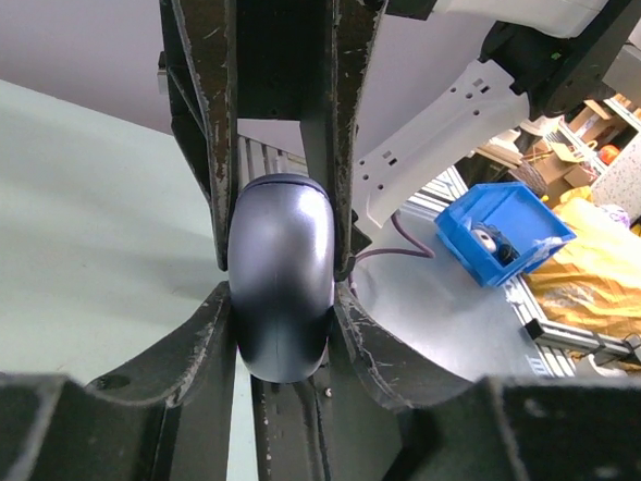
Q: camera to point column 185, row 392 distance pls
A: 6.8 cm
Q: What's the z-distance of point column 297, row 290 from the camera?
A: 11.1 cm
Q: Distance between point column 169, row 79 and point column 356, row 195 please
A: 31.1 cm
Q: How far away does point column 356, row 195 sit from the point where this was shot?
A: 46.6 cm
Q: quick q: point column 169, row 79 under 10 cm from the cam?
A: no
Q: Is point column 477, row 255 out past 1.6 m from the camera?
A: no
